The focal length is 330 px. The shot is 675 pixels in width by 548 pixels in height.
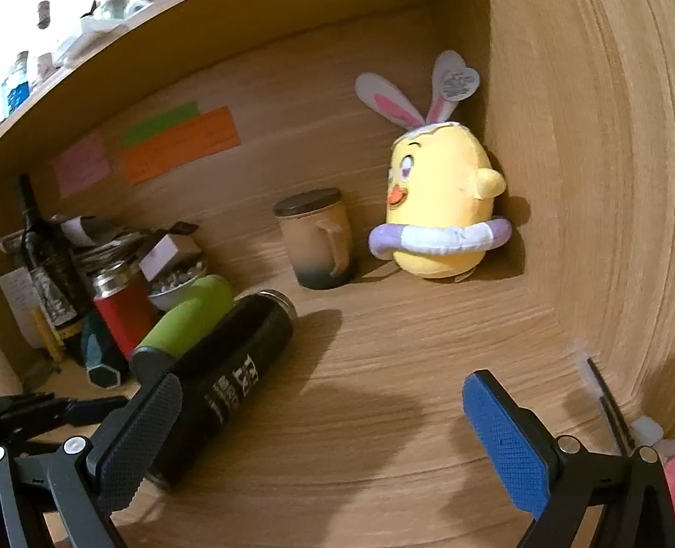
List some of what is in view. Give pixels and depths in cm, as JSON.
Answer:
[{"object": "black cup", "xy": [230, 379], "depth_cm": 23.4}]

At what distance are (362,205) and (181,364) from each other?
1.107ft

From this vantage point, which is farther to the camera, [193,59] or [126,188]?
[126,188]

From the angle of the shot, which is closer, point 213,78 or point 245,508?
point 245,508

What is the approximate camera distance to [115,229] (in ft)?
1.57

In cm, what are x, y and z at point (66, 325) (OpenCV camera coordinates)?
(-37.5, 7.1, 34.4)

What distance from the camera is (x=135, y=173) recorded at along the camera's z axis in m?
0.46

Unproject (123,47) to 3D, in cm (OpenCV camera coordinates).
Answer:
(-20.0, -21.9, 21.0)

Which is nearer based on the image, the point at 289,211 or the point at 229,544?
the point at 229,544

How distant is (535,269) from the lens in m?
0.31

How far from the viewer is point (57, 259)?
0.33m

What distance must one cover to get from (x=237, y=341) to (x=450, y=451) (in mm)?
185

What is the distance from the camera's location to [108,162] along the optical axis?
0.45m

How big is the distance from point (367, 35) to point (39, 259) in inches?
21.25

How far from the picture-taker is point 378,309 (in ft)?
1.17

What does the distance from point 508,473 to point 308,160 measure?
1.459 ft

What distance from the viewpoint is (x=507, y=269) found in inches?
14.16

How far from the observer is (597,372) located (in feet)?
0.61
